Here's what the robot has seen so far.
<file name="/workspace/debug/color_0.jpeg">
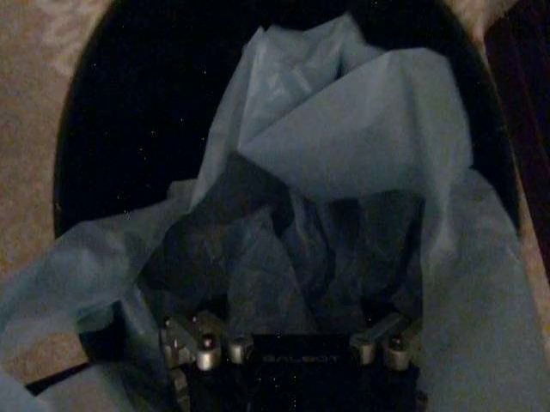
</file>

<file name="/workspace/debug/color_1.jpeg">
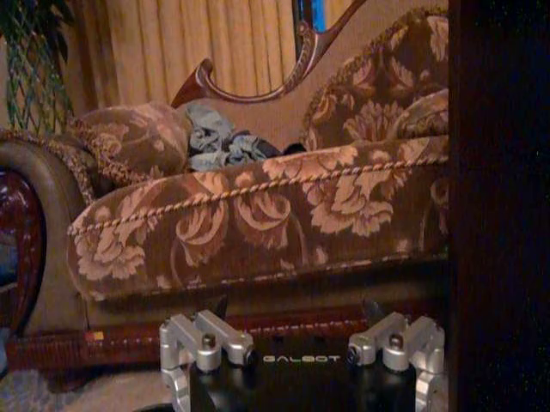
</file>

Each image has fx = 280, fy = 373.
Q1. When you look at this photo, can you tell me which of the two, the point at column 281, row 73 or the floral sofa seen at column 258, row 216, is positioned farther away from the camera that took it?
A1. the point at column 281, row 73

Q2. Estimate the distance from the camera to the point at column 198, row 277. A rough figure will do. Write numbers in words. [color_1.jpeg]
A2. six hundred eighty-seven millimetres

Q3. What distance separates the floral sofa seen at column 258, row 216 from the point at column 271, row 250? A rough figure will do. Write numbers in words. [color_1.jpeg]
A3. sixty-eight millimetres

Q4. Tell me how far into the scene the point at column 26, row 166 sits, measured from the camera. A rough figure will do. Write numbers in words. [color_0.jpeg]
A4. four hundred eleven millimetres

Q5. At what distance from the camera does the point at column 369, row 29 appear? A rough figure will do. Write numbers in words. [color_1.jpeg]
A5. one thousand five hundred eight millimetres

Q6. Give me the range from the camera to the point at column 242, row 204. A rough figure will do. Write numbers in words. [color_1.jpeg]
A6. six hundred seventy millimetres

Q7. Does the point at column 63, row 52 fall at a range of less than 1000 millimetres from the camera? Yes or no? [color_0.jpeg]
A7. yes

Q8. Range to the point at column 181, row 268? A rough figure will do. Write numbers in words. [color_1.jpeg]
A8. six hundred eighty-eight millimetres

